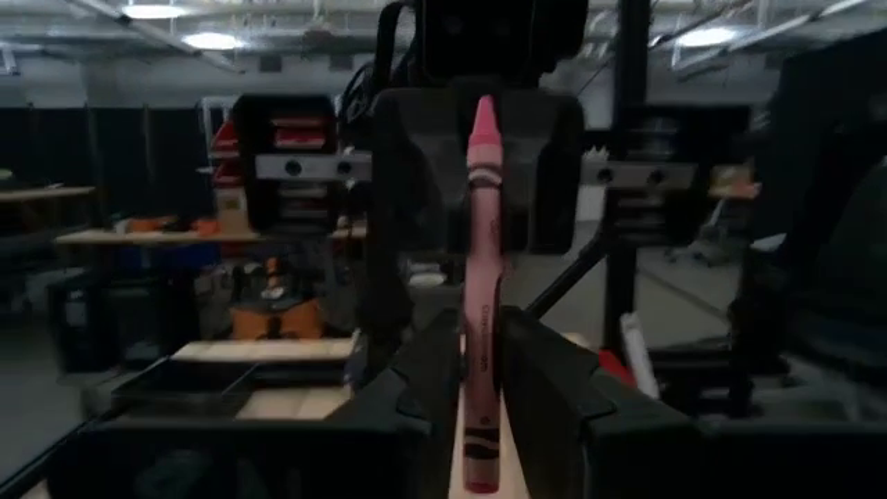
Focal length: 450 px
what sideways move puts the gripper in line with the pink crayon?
0.1 cm left

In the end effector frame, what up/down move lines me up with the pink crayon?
1.7 cm up

